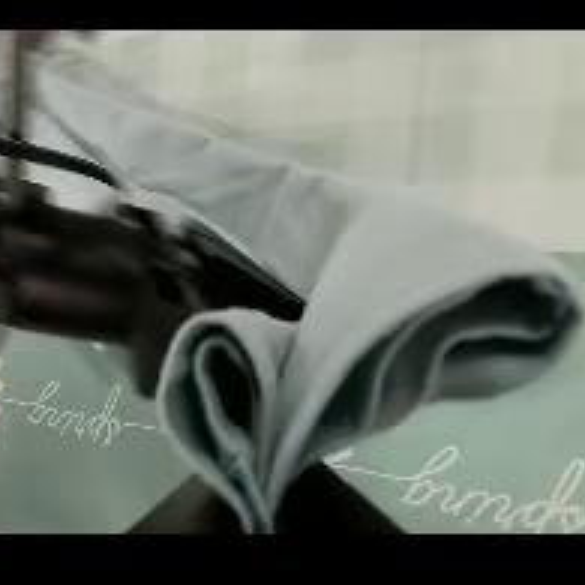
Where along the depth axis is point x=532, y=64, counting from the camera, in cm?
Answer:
Approx. 38.7 cm.
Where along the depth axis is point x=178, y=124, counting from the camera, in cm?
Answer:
Approx. 49.0 cm.
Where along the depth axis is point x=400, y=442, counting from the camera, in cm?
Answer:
Approx. 39.9 cm.
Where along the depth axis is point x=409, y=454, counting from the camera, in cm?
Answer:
Approx. 39.6 cm.
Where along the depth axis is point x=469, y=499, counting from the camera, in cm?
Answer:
Approx. 37.9 cm.
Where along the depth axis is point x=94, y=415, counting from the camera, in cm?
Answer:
Approx. 51.5 cm.
